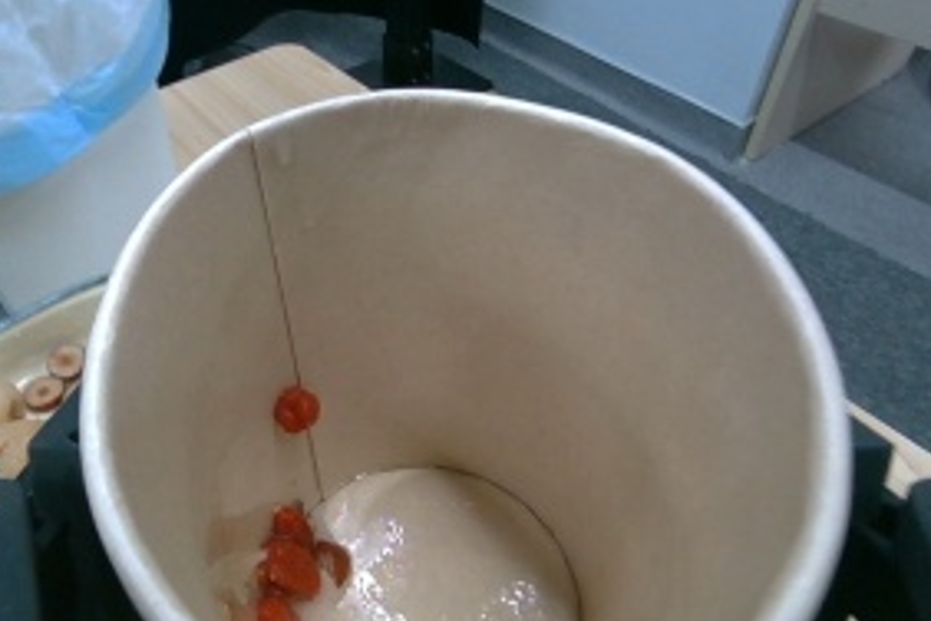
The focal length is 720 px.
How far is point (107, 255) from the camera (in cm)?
43.4
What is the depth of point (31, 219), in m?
0.383
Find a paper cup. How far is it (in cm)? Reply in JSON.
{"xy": [536, 312], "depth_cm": 11.8}
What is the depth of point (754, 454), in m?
0.077
